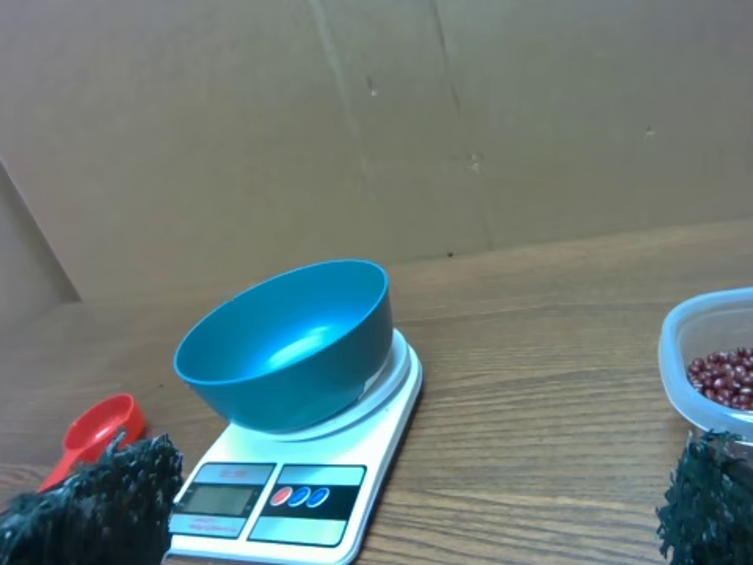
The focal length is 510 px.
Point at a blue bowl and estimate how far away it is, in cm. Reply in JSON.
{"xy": [303, 336], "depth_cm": 46.6}
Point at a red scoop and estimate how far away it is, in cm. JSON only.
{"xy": [115, 413], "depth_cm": 49.0}
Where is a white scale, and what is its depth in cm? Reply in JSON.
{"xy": [280, 493], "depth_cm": 33.7}
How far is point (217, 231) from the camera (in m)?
0.765
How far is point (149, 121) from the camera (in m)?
0.697
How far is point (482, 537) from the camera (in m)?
0.290
